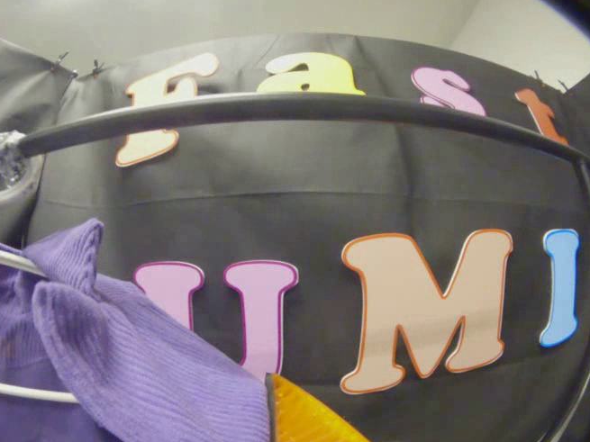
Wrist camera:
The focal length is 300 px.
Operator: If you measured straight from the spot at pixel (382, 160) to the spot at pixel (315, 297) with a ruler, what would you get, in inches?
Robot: 12.3
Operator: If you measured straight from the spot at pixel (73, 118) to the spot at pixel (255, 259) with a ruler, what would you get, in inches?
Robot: 29.3
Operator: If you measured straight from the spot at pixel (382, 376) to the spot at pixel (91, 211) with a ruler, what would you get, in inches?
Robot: 27.3
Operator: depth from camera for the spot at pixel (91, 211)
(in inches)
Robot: 20.6
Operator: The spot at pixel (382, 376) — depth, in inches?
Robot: 15.7
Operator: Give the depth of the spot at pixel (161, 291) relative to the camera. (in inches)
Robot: 18.0
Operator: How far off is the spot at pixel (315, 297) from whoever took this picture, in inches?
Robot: 17.5
